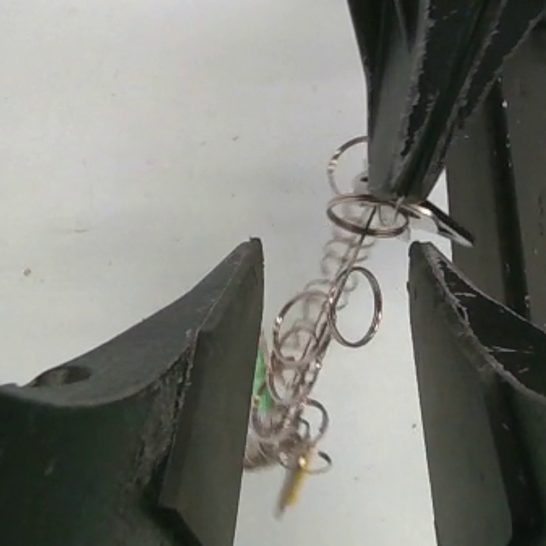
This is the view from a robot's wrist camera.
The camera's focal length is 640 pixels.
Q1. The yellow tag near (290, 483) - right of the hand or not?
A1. No.

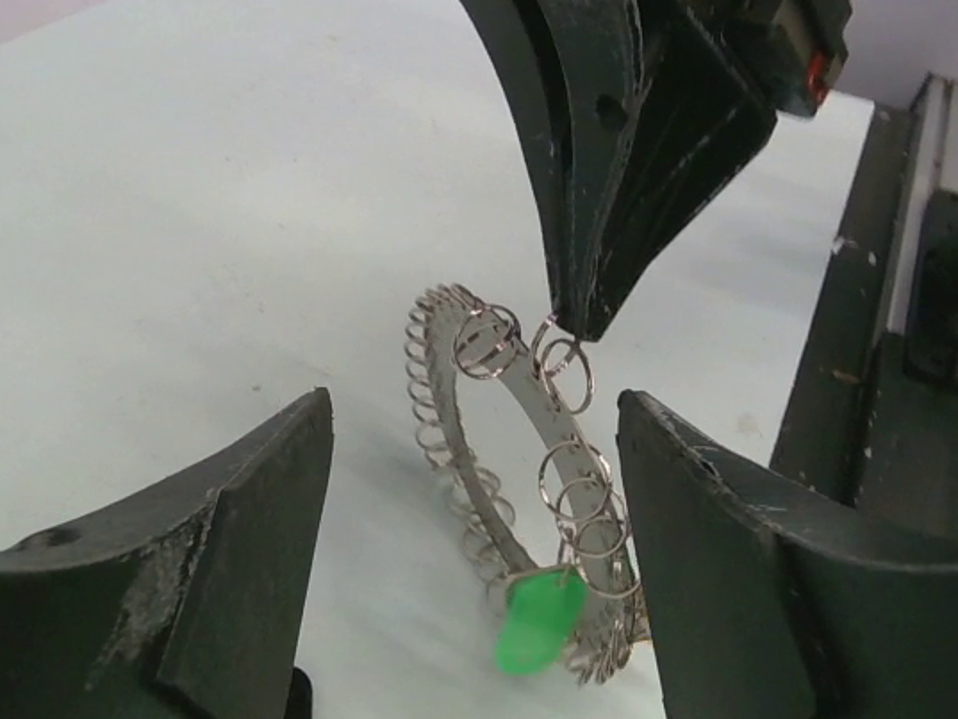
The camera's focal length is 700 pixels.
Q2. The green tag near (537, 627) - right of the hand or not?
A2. Yes.

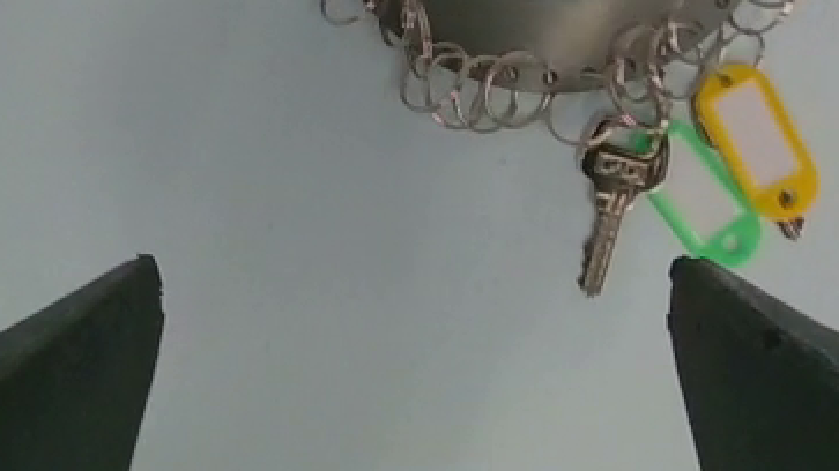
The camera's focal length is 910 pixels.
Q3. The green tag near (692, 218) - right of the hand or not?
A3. Yes.

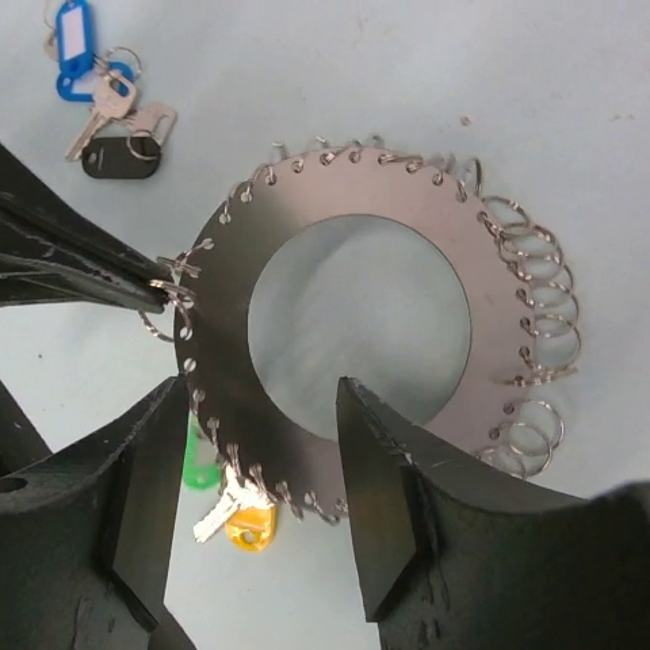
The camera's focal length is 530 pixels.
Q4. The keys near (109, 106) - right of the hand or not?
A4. No.

